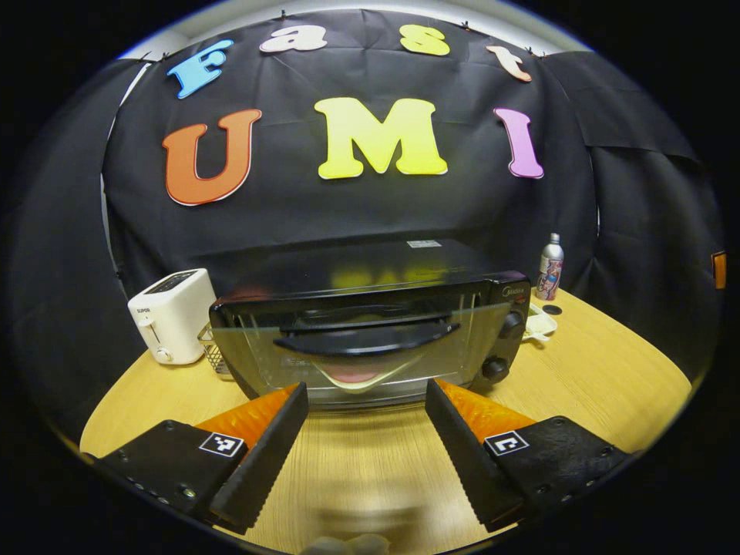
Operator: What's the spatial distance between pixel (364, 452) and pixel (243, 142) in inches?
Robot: 29.0 in
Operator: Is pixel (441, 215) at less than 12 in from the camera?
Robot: No
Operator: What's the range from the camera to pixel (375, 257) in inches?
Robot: 11.9 in
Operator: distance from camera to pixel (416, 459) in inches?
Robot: 7.4 in
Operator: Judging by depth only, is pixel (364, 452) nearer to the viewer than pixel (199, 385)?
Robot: Yes
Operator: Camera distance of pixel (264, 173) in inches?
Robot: 20.0 in
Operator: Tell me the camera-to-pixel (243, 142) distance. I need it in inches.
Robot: 18.8 in
